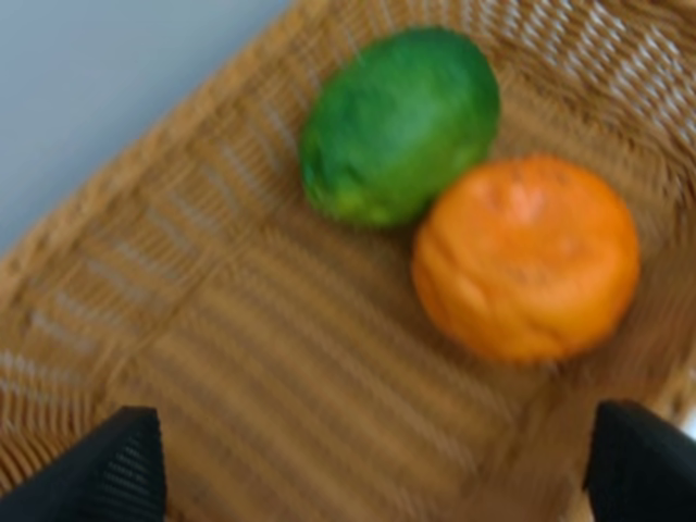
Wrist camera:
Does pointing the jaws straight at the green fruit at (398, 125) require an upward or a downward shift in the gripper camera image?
up
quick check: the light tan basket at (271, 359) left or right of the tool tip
left
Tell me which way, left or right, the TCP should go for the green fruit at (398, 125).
right
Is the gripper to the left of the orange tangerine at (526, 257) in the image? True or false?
true
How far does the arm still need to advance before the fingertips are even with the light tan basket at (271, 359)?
approximately 11.3 centimetres
